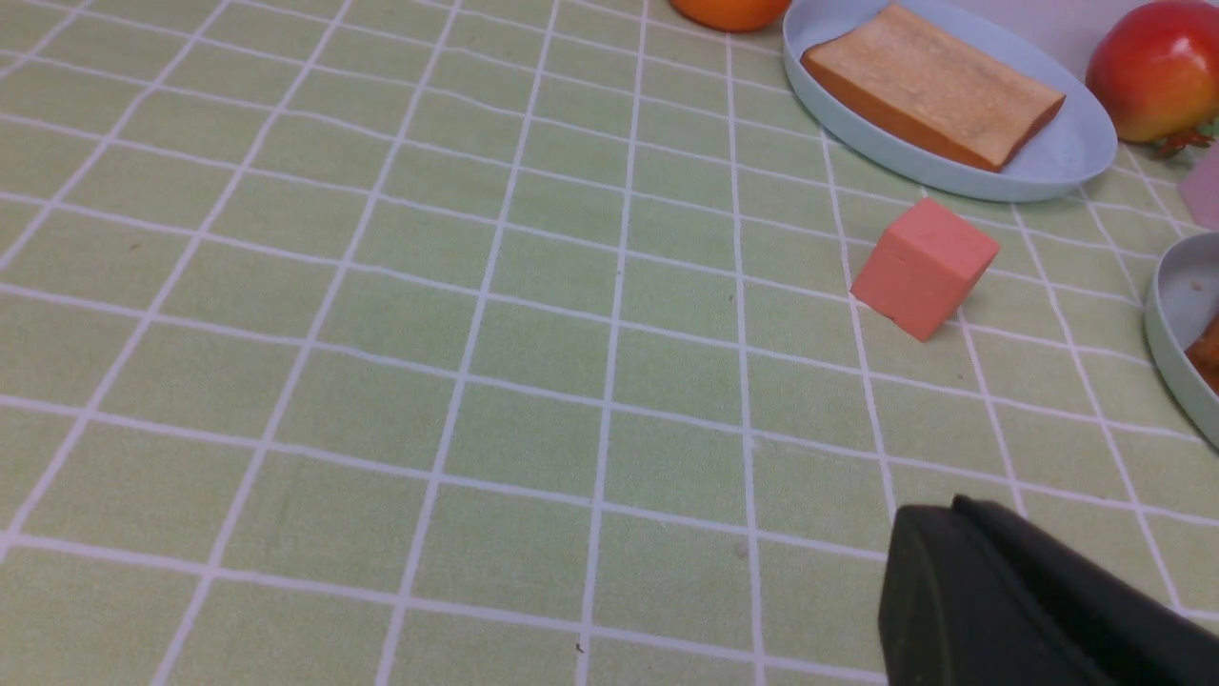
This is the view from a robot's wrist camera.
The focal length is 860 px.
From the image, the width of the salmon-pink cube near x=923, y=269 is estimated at 38 millimetres.
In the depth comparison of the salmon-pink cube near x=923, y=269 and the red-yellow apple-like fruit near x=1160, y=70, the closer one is the salmon-pink cube.
